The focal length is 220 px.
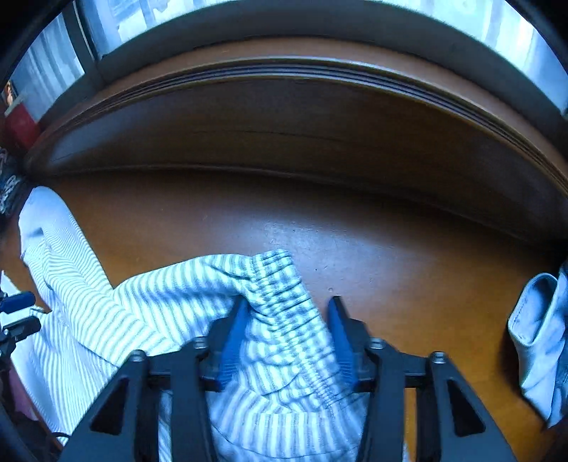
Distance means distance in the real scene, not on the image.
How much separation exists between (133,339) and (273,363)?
0.085 m

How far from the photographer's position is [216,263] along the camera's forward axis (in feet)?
0.374

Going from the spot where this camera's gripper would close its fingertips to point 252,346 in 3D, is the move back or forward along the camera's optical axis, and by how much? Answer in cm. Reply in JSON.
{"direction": "back", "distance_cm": 2.6}

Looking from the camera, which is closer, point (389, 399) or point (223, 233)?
point (389, 399)

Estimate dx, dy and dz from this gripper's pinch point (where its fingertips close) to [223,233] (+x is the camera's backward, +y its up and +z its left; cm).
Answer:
(-2.9, 4.2, 4.7)

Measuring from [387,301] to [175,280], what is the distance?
13.3 cm

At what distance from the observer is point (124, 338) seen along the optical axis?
3.79 inches

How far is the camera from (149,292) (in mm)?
112

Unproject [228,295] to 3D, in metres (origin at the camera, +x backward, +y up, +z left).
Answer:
(-0.116, -0.030, 0.031)

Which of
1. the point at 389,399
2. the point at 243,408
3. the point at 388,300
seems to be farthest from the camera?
the point at 388,300

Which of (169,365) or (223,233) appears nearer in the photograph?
(169,365)

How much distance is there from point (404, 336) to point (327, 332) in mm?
60

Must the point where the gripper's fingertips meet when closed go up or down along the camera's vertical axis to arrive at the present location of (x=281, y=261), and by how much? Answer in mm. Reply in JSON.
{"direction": "up", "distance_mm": 26}

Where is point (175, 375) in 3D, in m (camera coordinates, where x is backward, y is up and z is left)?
(-0.054, -0.043, 0.035)

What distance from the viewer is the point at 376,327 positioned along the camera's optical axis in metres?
0.125

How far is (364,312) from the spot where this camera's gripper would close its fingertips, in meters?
0.051

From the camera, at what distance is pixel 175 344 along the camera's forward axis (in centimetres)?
10.3

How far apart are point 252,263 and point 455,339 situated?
0.157 metres

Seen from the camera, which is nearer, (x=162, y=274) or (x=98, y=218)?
(x=162, y=274)

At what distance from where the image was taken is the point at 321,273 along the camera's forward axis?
0.467 ft

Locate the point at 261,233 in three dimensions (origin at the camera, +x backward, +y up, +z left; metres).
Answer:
(-0.157, 0.005, 0.017)

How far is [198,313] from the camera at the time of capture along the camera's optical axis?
11.3cm

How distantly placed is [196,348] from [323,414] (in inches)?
2.98

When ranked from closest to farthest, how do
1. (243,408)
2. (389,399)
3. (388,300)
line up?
(389,399) → (243,408) → (388,300)

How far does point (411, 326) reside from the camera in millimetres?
122

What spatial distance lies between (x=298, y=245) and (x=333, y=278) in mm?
34

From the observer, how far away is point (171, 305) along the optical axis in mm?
114
